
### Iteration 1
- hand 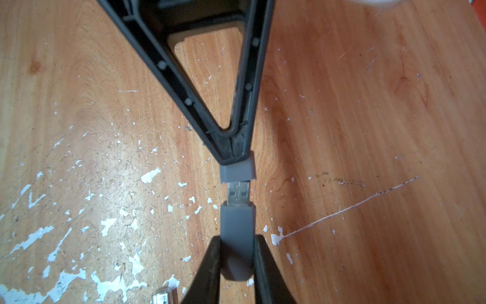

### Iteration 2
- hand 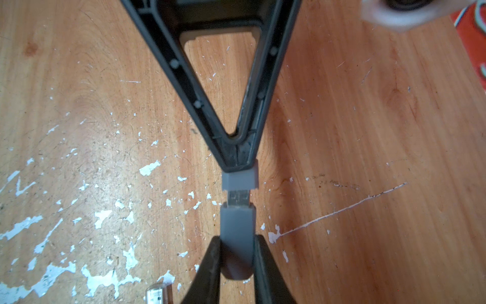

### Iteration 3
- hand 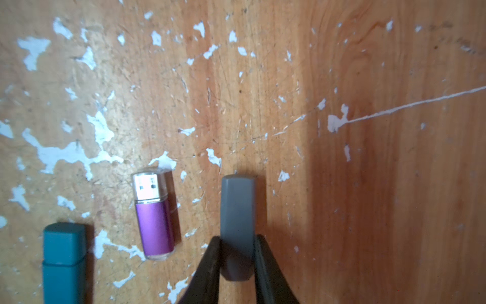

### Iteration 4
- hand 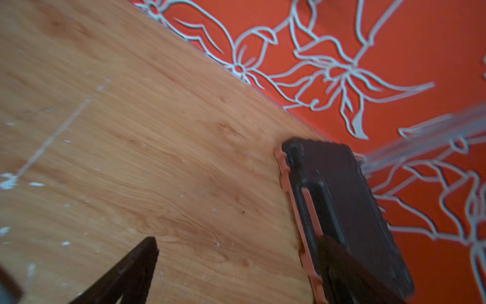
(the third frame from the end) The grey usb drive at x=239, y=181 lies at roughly 4 inches from the camera.
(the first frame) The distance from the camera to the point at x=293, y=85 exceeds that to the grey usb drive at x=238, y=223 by 5 inches.
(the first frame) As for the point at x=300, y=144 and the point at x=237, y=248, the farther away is the point at x=300, y=144.
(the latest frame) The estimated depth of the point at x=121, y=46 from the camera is 13 inches.
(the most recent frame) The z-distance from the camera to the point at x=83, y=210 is 8 inches.
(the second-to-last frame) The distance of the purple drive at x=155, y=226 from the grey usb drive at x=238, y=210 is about 2 inches.
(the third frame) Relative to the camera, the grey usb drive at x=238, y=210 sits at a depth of 4 inches.
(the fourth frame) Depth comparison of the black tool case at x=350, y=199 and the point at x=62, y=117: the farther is the black tool case at x=350, y=199.
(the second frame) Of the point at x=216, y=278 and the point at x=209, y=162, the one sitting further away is the point at x=209, y=162.
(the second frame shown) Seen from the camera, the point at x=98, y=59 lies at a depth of 8 inches.
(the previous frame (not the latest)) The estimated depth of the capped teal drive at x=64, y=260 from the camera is 4 inches.
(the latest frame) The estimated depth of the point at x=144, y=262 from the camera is 3 inches.
